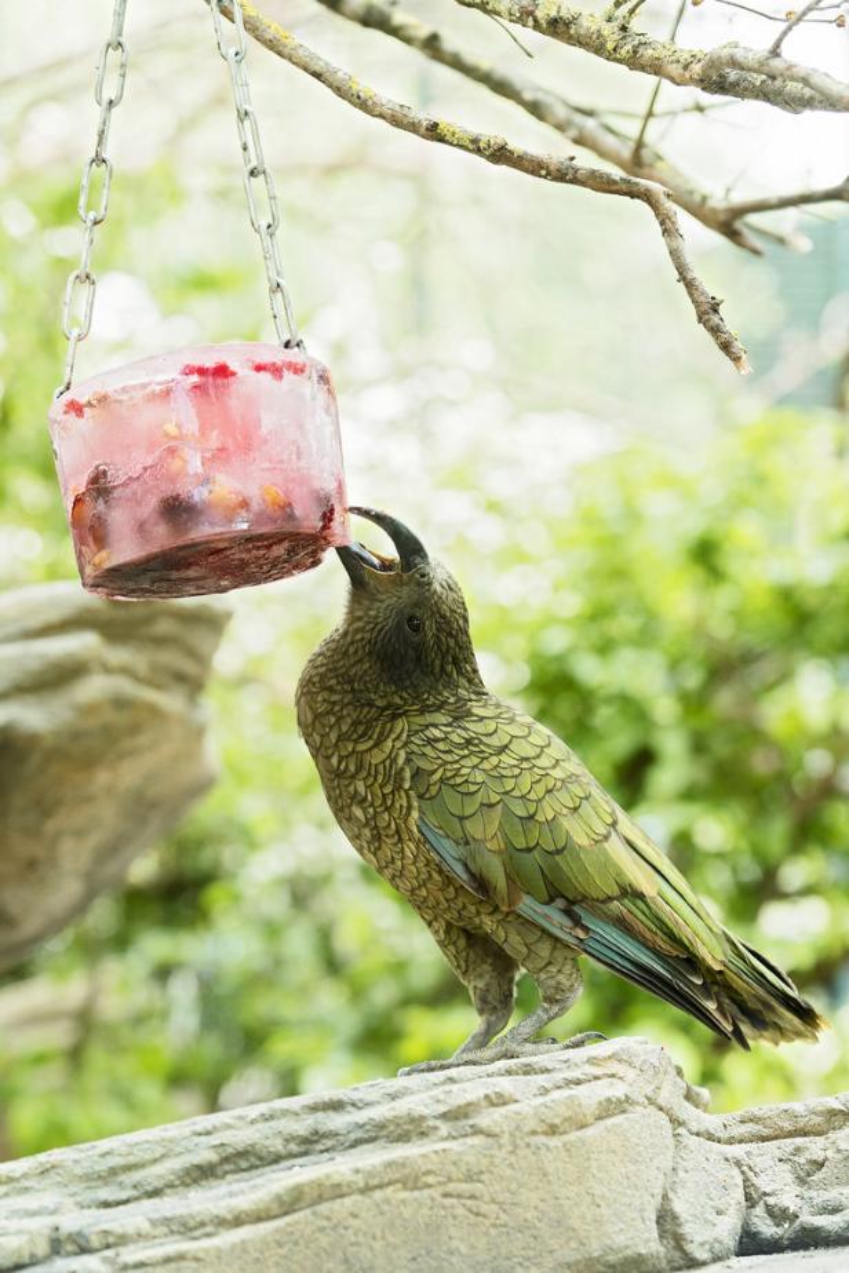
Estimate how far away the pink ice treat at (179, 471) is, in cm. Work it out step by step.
Opposite edges: (56, 471), (344, 471)
Real span ~ 14.6 cm
Apparent span = 344 - 56 = 288 px
Focal length ~ 7170 px
Depth = focal length * real span / apparent span = 7170 * 14.6 / 288 = 363.5 cm
